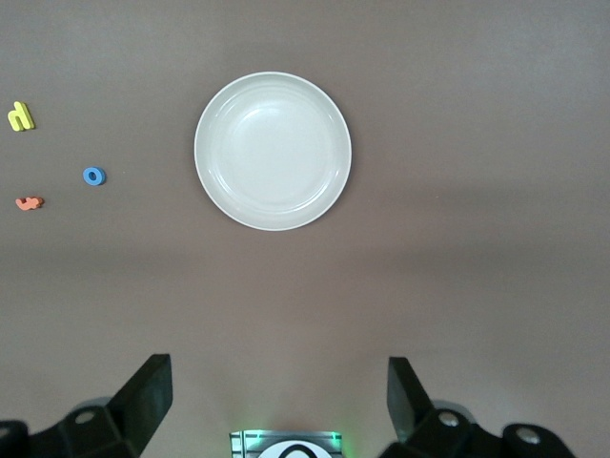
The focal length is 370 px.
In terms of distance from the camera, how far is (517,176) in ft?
1.620

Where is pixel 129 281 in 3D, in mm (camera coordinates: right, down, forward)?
(-269, 77, 553)

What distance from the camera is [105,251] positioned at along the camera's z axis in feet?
1.762

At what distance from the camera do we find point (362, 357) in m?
0.593

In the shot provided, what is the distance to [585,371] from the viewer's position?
0.598m

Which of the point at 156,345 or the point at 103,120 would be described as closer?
the point at 103,120

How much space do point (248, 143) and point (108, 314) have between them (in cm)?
35.1

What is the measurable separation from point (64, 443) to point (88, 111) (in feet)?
1.585

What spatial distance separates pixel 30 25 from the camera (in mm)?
439

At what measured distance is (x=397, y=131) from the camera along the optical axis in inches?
18.73

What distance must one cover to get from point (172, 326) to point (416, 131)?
0.463m

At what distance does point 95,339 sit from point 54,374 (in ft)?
0.356

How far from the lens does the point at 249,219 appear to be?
50.1cm

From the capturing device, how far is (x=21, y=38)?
0.444m

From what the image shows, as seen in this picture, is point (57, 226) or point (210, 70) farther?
point (57, 226)

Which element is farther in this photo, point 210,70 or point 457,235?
point 457,235

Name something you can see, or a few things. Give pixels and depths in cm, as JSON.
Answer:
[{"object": "beige plate", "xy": [272, 151], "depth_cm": 48.3}]

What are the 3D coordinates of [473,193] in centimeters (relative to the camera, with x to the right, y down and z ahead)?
(22.6, -5.1, 50.2)
